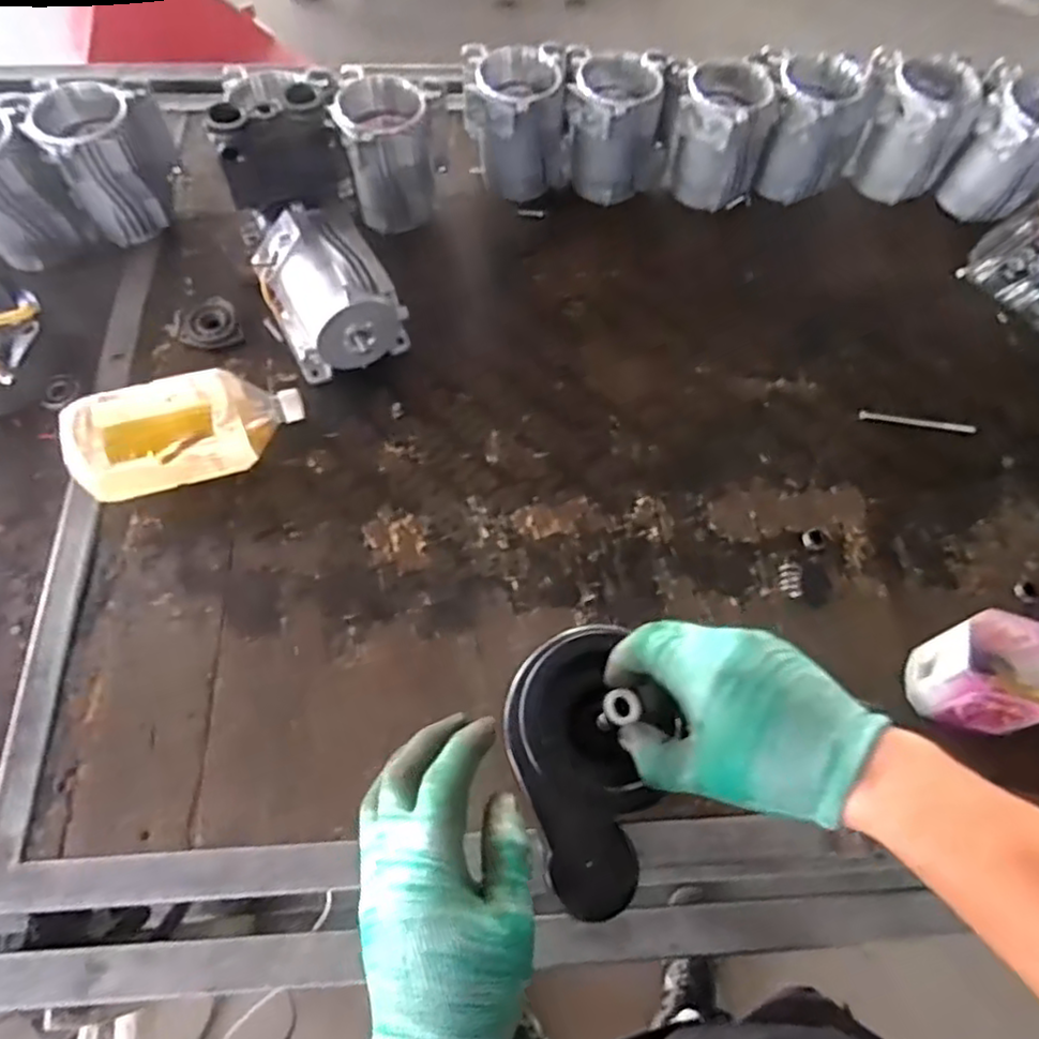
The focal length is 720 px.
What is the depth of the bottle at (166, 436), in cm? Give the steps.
Edge pixels: (61, 457), (303, 403)
True size ≈ 24.2 cm
Size in the image = √((303 − 61)² + (457 − 403)²) = 248 px
Distance = focal length × true size / size in the image = 720 × 24.2 / 248 = 70.3 cm
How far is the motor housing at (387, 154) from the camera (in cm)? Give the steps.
Edge pixels: (368, 75), (415, 229)
True size ≈ 18.9 cm
Size in the image = √((415 − 368)² + (229 − 75)²) = 161 px
Distance = focal length × true size / size in the image = 720 × 18.9 / 161 = 84.5 cm
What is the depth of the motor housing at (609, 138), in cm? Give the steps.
Edge pixels: (614, 52), (614, 205)
True size ≈ 18.7 cm
Size in the image = 205 − 52 = 153 px
Distance = focal length × true size / size in the image = 720 × 18.7 / 153 = 88.0 cm
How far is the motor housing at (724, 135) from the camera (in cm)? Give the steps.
Edge pixels: (743, 60), (696, 210)
True size ≈ 19.3 cm
Size in the image = √((743 − 696)² + (210 − 60)²) = 157 px
Distance = focal length × true size / size in the image = 720 × 19.3 / 157 = 88.5 cm
